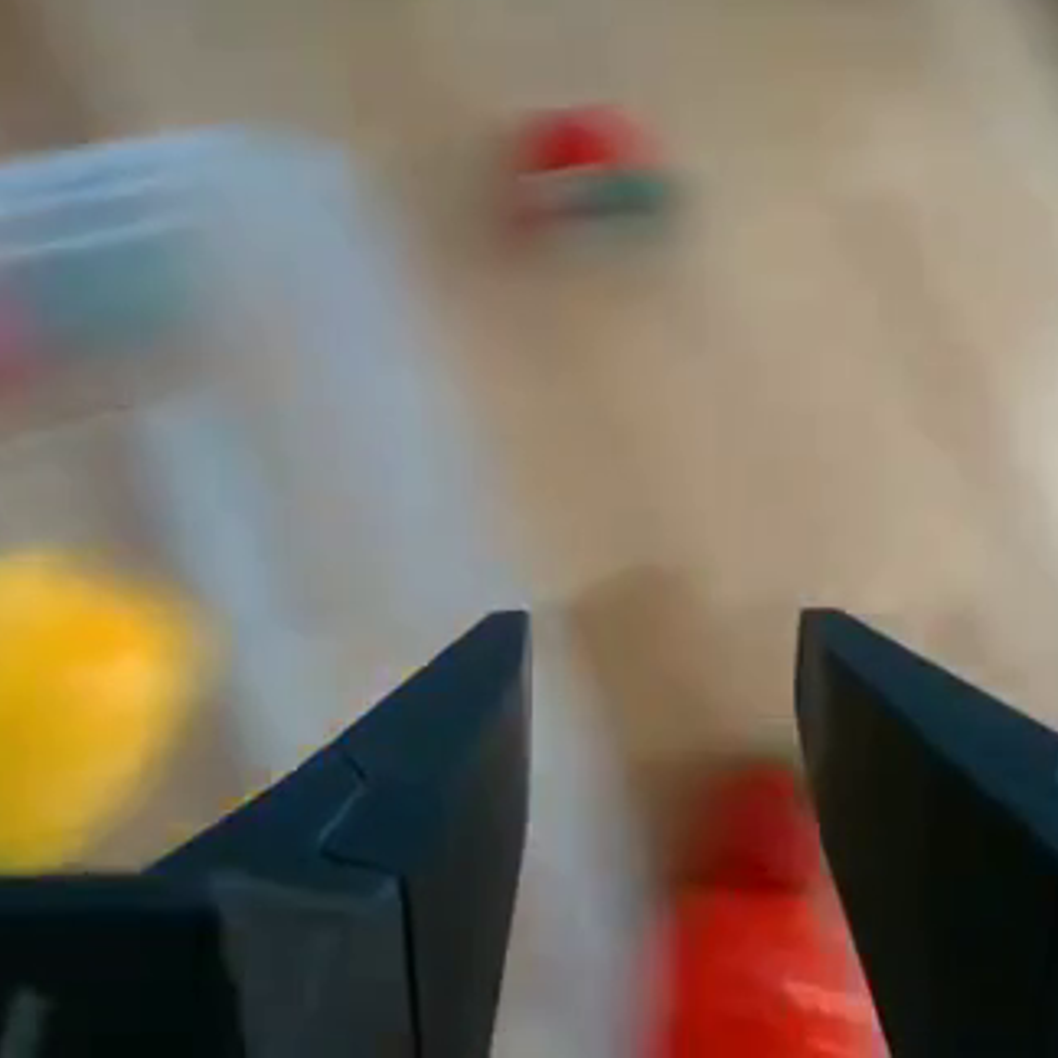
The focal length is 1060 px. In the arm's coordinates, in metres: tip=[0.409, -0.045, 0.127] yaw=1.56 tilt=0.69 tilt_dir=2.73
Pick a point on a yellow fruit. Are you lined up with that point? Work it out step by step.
Yellow fruit: at (11, 716)
Going straight down, the gripper lands at: (437, 710)
Gap right in the picture ≈ -0.078 m
Gap up in the picture ≈ -0.004 m
Picture right, in the arm's axes = (cos(yaw), sin(yaw)) = (cos(1.56), sin(1.56)) = (0.011, 1.000)
Picture up, in the arm's axes = (-sin(yaw), cos(yaw)) = (-1.000, 0.011)
Move = gap right * picture right + gap up * picture up = -0.078 * (0.011, 1.000) + (-0.004) * (-1.000, 0.011) = (0.003, -0.078) m
Target = tip + move = (0.409, -0.045) + (0.003, -0.078) = (0.412, -0.123) m
Distance to move = sqrt(0.003^2 + (-0.078)^2) = 0.078 m
Lined up (within 0.02 m)? 0.078 >= 0.02, so no
